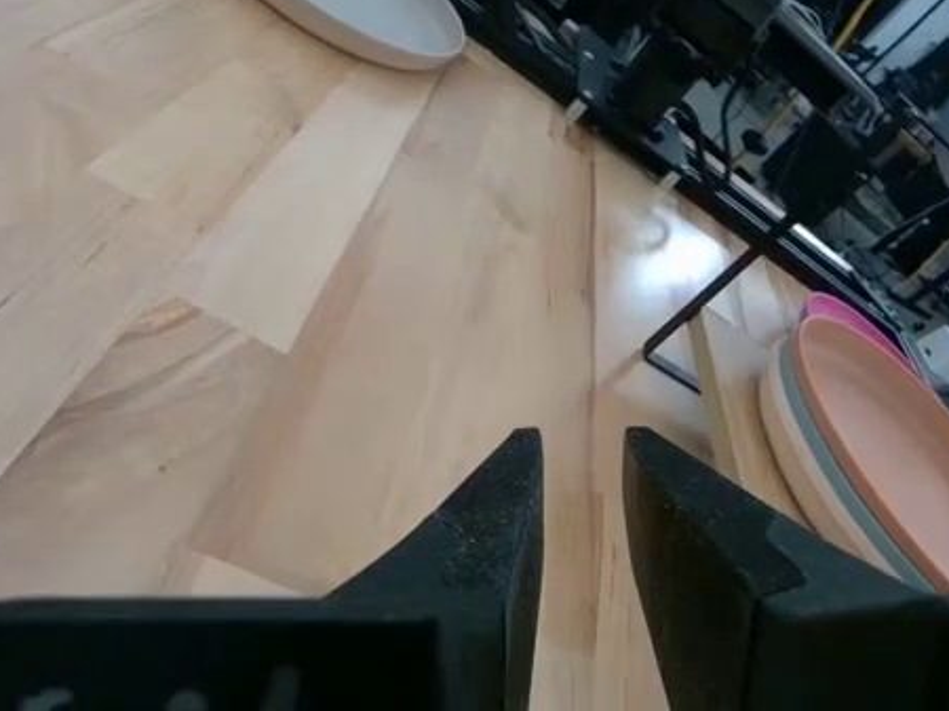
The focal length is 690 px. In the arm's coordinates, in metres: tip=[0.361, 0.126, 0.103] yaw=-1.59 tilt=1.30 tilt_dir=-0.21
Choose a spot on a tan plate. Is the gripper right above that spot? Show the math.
Tan plate: pixel (931, 486)
Going straight down, the gripper lands at: (299, 706)
Error right in the image ≈ 0.269 m
Error up in the image ≈ 0.145 m
Image right, in the arm's axes = (cos(yaw), sin(yaw)) = (cos(-1.59), sin(-1.59)) = (-0.019, -1.000)
Image up, in the arm's axes = (-sin(yaw), cos(yaw)) = (1.000, -0.019)
Move = error right * image right + error up * image up = 0.269 * (-0.019, -1.000) + 0.145 * (1.000, -0.019) = (0.140, -0.272) m
New position = tip + move = (0.361, 0.126) + (0.140, -0.272) = (0.501, -0.146) m
Distance to move = sqrt(0.140^2 + (-0.272)^2) = 0.306 m
Lined up (within 0.02 m)? 0.306 >= 0.02, so no
